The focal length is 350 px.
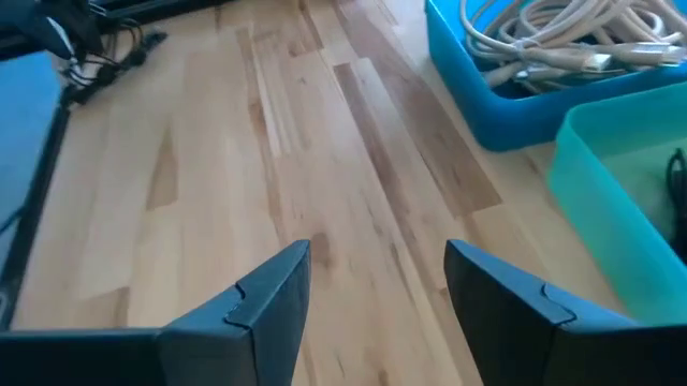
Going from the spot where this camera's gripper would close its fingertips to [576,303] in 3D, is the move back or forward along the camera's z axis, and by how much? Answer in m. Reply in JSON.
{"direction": "back", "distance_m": 0.043}

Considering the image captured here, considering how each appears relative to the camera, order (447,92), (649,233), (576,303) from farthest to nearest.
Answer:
(447,92)
(649,233)
(576,303)

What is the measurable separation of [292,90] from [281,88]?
14 millimetres

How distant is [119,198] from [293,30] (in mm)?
295

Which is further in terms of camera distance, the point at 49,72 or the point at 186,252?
the point at 49,72

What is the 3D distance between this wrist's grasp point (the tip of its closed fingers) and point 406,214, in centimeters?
17.9

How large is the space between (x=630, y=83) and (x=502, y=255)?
0.155 metres

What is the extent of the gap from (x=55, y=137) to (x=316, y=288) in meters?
0.366

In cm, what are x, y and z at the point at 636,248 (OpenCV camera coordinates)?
(16.6, 3.1, 19.9)

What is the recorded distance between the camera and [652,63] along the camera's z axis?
0.254m

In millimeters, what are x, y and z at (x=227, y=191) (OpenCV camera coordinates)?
(-113, -3, 321)

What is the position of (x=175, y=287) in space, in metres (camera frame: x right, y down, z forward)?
(-0.138, 0.074, 0.274)

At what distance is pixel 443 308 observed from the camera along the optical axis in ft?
0.790

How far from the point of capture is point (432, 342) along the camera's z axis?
23.0 cm

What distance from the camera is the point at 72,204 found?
33.5cm

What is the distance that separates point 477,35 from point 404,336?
10.38 inches

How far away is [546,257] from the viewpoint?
25.1cm

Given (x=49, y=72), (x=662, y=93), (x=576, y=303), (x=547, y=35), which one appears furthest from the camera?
(x=49, y=72)

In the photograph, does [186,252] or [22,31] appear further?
[22,31]

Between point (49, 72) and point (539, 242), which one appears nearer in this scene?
point (539, 242)

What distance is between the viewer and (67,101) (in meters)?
0.429

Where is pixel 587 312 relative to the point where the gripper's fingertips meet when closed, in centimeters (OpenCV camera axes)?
(3.3, 0.3, -4.7)

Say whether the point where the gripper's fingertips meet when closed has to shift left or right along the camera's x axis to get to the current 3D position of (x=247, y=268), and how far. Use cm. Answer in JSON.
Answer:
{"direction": "left", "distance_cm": 9.2}

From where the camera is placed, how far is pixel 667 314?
191 millimetres

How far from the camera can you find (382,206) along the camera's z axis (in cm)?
29.2

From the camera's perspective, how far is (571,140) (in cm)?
23.1

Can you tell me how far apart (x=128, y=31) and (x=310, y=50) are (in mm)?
300
